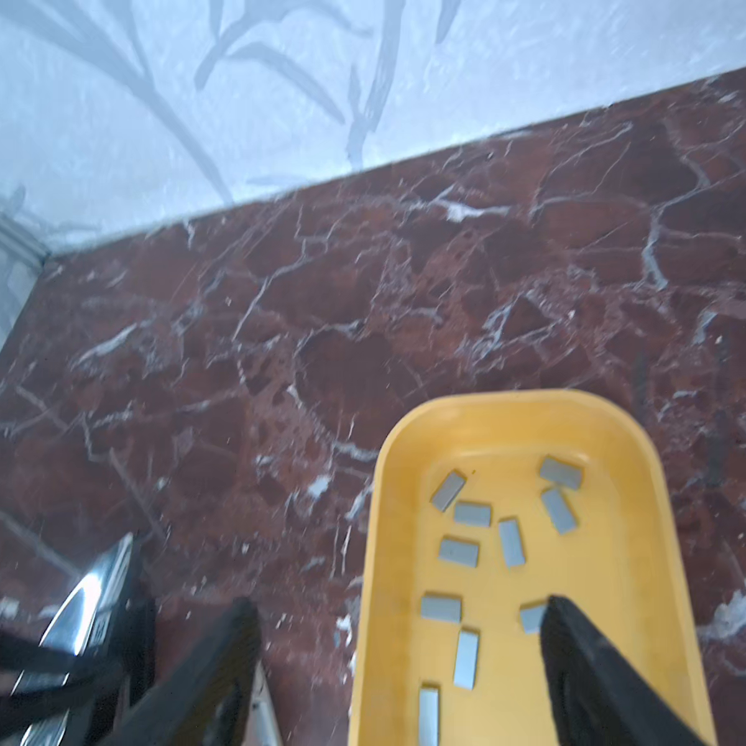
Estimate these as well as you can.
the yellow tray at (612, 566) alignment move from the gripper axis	14 cm to the right, then 13 cm down
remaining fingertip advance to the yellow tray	12 cm
